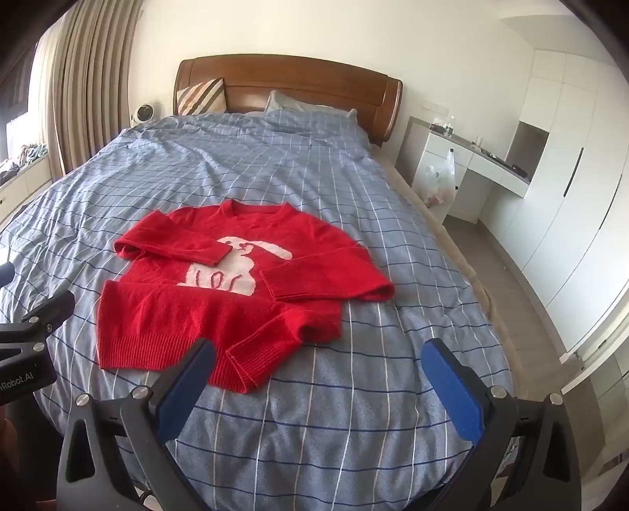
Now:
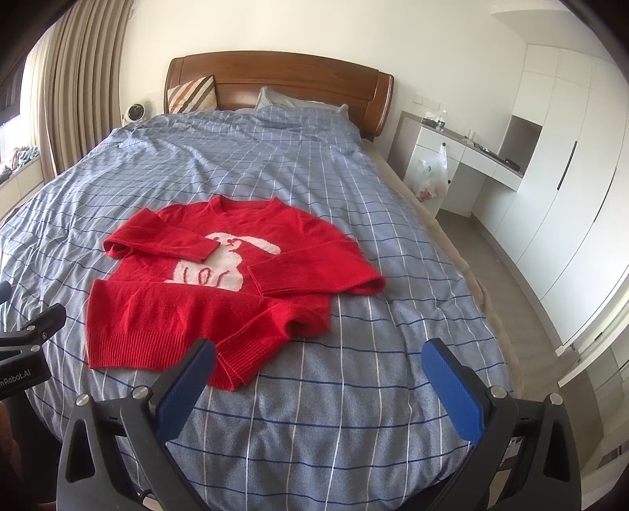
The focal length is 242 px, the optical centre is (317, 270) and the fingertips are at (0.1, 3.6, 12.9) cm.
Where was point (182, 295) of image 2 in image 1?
[195, 299]
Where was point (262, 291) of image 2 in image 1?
[274, 296]
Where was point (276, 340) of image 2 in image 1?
[289, 344]
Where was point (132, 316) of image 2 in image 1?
[144, 318]
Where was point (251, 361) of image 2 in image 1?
[264, 365]
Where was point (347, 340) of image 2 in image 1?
[357, 345]
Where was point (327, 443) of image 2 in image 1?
[336, 445]
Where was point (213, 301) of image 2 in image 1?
[226, 305]
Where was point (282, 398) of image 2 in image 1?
[294, 401]
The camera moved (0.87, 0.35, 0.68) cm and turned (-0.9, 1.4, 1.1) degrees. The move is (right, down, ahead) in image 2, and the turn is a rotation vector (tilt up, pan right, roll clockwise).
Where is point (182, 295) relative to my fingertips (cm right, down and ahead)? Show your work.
Same point in image 1: (195, 299)
Lens distortion: too large to triangulate
Depth: about 27.0 cm
Right of the camera: about -17.0 cm
Down from the camera: about 3.2 cm
From the fingertips = (right, down, depth) - fingertips = (-17.0, 3.2, 27.0) - (0.1, 3.6, 12.9) = (-17.1, -0.4, 14.1) cm
Between the fingers? no
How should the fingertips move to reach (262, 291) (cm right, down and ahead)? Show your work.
Same point in image 1: (274, 296)
Lens distortion: small
Without the rotation = (274, 296) rotated by (0.9, -1.4, -1.1) degrees = (268, 293)
Shift in x = 268 - 262 = 6 px, too small to triangulate
Depth: about 32.4 cm
Right of the camera: about -7.6 cm
Down from the camera: about 2.9 cm
From the fingertips = (right, down, depth) - fingertips = (-7.6, 2.9, 32.4) - (0.1, 3.6, 12.9) = (-7.7, -0.7, 19.5) cm
Between the fingers? no
